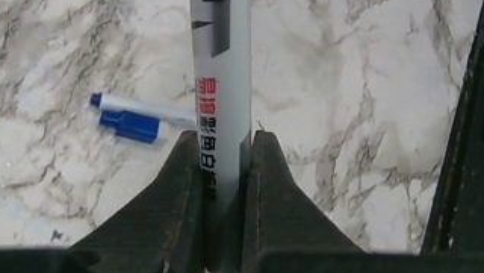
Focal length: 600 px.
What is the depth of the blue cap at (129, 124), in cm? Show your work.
Real span ≈ 3.4 cm
Endpoints: (100, 117), (157, 131)
Span in pixels = sqrt((157 - 100)^2 + (131 - 117)^2) = 59 px
Depth = focal length * real span / span in pixels = 600 * 3.4 / 59 = 34.6 cm
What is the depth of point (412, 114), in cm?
45.9
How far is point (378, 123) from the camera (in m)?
0.440
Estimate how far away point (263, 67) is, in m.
0.416
